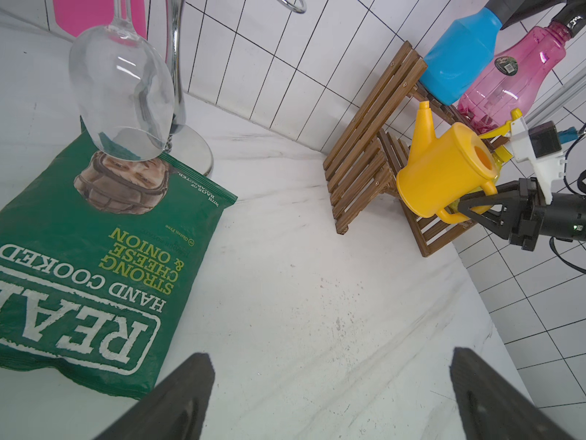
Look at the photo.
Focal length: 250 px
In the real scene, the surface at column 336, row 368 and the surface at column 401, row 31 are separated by 0.603 m, point to point.
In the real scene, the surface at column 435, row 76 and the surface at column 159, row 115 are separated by 0.415 m, point to point.
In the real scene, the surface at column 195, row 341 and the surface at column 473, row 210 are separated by 0.399 m, point to point.
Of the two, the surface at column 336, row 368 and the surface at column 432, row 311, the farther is the surface at column 432, row 311.
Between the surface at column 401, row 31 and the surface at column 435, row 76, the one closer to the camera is the surface at column 435, row 76.
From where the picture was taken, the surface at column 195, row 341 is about 0.287 m away.
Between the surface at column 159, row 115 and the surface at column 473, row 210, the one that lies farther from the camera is the surface at column 473, row 210.
